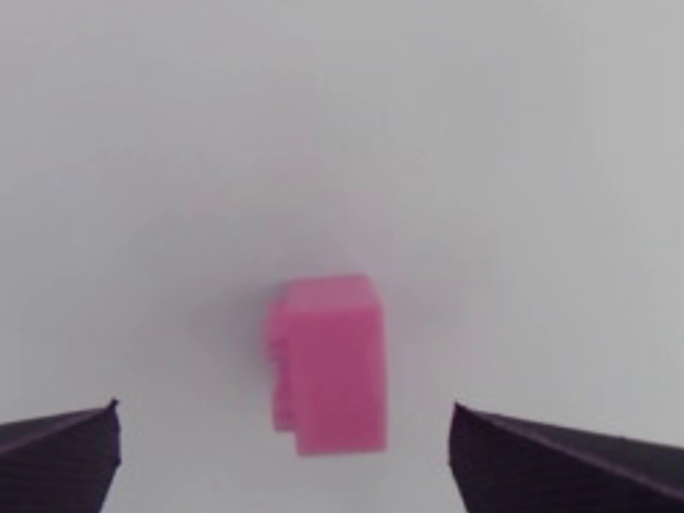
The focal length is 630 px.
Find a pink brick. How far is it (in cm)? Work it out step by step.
Location: (326, 315)
Edge pixels: (276, 369), (384, 361)
Apparent span = √((384 - 276)² + (369 - 361)²) = 108 px
True span ≈ 2.1 cm
Depth = focal length × true span / apparent span = 630 × 2.1 / 108 = 12.2 cm
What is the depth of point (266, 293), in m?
0.151
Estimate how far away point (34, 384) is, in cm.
15.7
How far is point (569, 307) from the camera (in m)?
0.150
